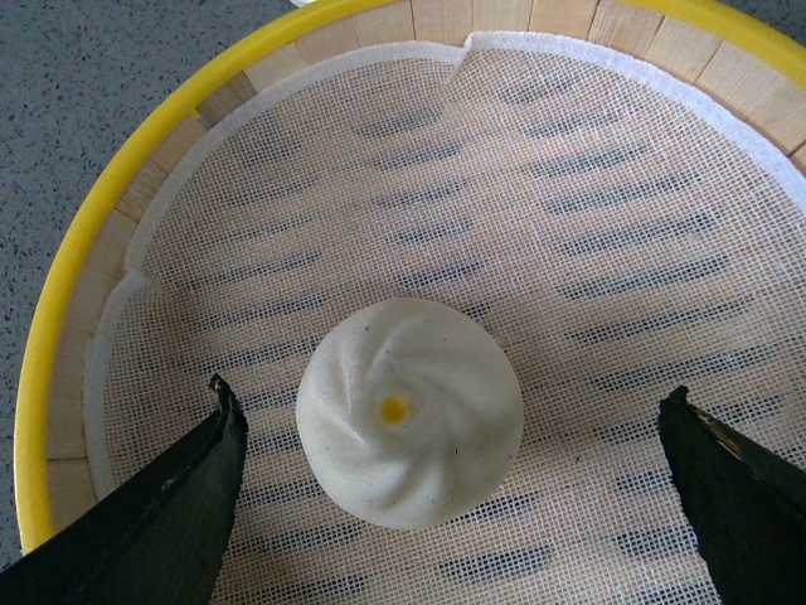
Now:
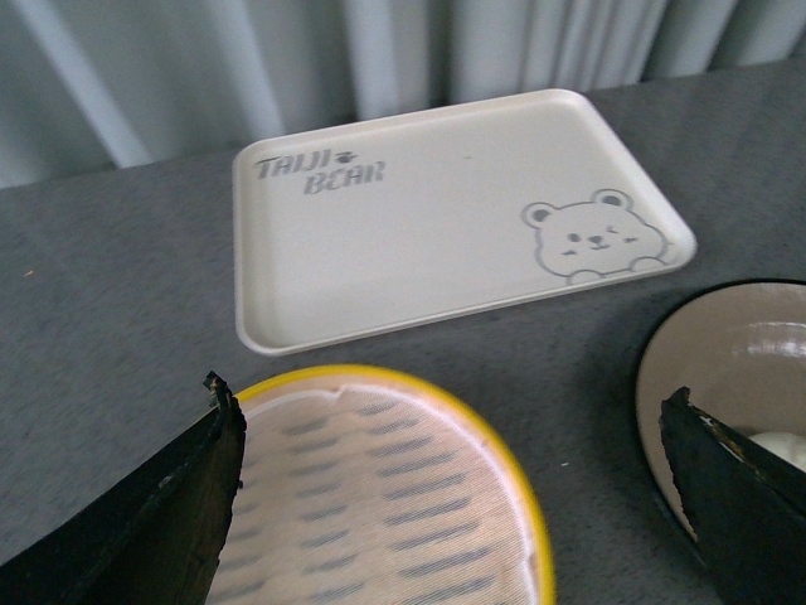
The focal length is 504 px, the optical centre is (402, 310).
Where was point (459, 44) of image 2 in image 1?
out of view
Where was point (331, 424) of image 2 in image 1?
[446, 119]
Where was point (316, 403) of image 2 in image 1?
[417, 76]
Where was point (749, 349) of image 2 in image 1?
out of view
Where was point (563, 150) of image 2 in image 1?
out of view
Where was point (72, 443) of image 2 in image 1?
[26, 160]
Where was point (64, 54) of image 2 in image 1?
out of view
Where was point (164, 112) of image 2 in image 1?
out of view
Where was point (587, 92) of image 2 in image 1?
out of view
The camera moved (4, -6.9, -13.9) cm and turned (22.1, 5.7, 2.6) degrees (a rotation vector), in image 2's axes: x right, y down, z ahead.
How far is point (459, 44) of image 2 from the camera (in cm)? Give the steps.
Same point in image 1: out of view, so can't triangulate
Depth ~ 54.5 cm
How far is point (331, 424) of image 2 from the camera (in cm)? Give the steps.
Same point in image 1: (446, 119)
Lens distortion: small
With the camera's turn undone = (446, 119) rotated by (-22.1, -5.7, -2.6) degrees = (390, 322)
Parallax in y = 322 - 424 = -102 px
Pixels from centre = 322 - 310 = 12 px
Depth = (focal length * move down - pixels from centre * move ahead) / parallax = (504 * (-6.9) - 12 * (-13.9)) / (-102) = (-3477.6 - (-166.8)) / (-102) = -3310.8 / (-102) = 32.5 cm
